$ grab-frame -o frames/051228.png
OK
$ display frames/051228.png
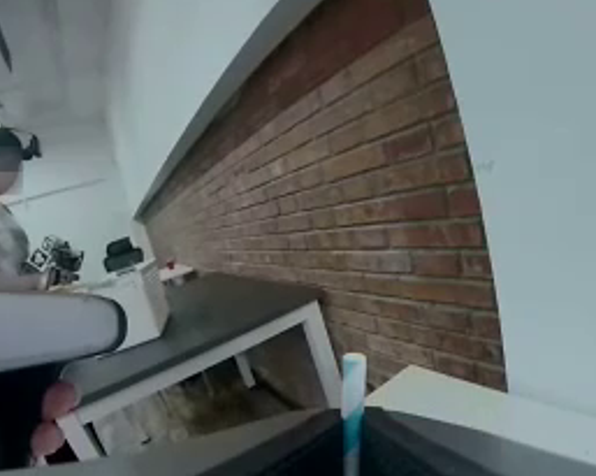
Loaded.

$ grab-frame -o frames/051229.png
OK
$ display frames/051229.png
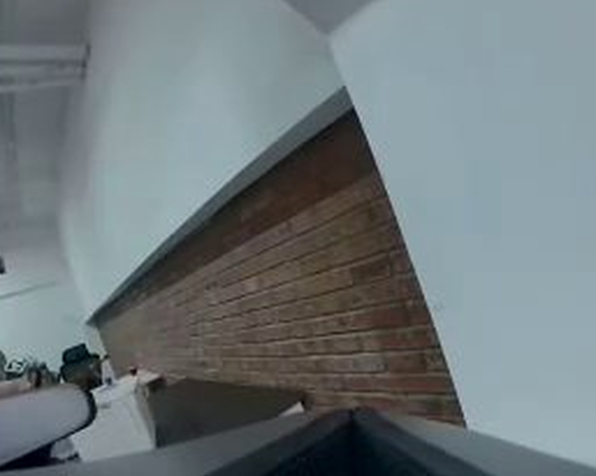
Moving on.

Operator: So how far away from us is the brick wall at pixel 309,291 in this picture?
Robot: Depth: 0.966 m.
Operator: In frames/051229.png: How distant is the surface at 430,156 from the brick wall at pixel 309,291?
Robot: The distance is about 0.616 m.
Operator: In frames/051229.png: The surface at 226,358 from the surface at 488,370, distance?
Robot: About 1.257 m apart.
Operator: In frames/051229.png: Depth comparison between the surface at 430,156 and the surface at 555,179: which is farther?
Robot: The surface at 430,156 is more distant.
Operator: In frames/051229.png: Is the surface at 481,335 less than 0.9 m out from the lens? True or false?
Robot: true
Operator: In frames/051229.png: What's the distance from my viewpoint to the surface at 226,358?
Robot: Approximately 1.482 m.
